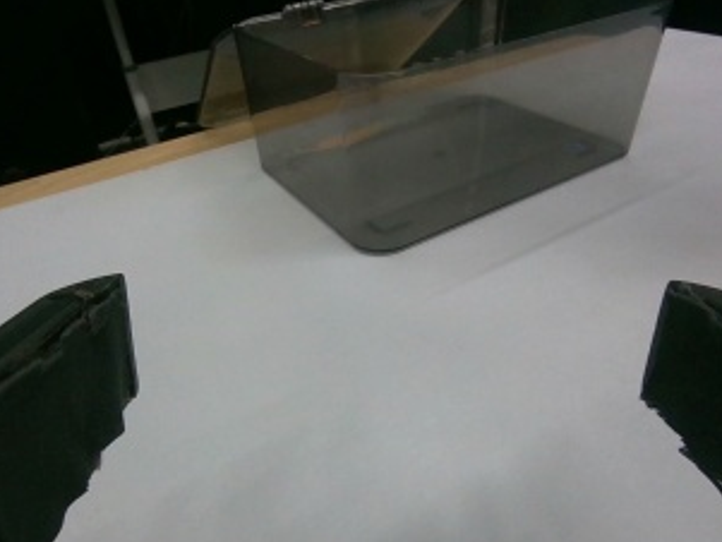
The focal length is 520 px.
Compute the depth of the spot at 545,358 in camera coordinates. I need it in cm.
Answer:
22.6 cm.
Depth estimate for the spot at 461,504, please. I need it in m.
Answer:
0.176 m.
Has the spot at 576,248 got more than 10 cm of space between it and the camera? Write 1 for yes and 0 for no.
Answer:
1
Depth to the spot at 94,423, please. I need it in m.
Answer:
0.073 m.
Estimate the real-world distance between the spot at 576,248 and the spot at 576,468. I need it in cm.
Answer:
13.8 cm.
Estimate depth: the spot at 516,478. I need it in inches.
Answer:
7.2 in.
